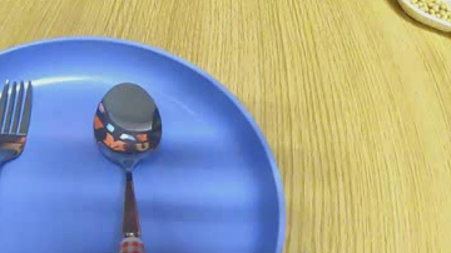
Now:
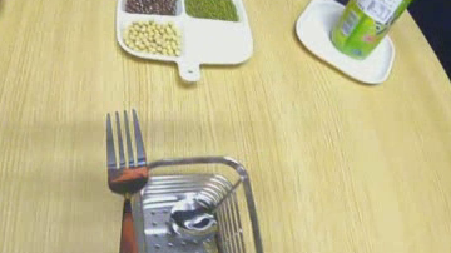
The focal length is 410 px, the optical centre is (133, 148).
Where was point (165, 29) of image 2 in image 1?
out of view
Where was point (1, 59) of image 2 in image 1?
out of view
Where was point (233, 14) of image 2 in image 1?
out of view
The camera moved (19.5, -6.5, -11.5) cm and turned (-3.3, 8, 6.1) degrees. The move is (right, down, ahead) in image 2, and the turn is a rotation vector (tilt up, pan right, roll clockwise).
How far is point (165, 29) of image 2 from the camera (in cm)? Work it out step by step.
Same point in image 1: out of view, so can't triangulate
Depth ≈ 43.6 cm
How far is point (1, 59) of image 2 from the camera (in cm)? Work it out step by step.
Same point in image 1: out of view, so can't triangulate
Depth ≈ 43.0 cm
